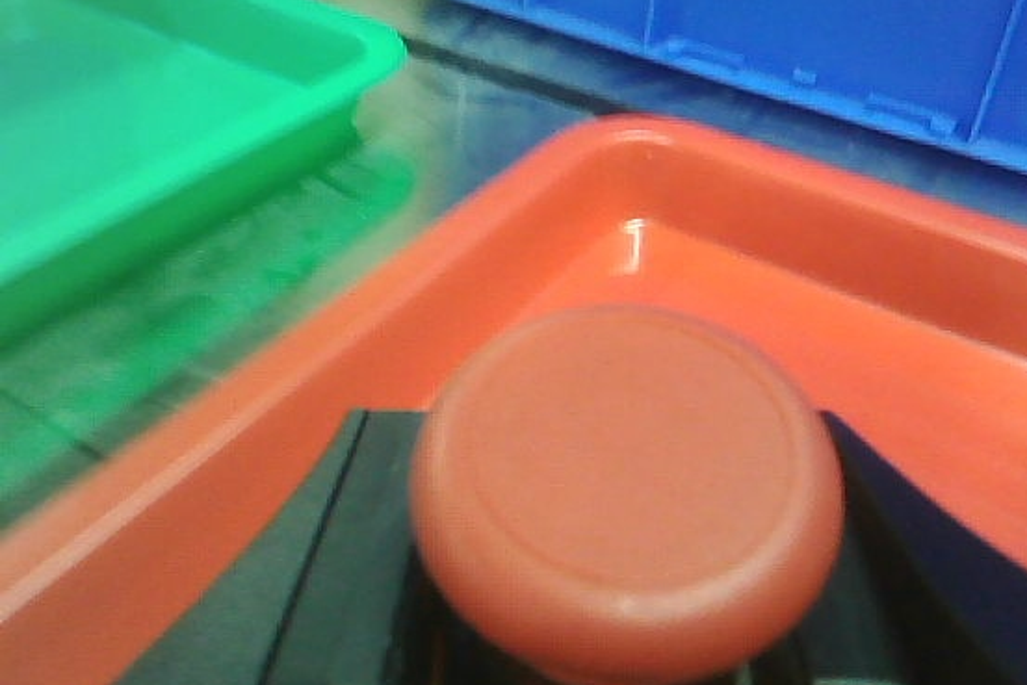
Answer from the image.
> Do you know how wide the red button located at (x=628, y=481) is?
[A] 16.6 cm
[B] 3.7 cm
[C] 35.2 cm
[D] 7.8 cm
B
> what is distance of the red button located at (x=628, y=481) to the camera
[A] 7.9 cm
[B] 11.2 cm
A
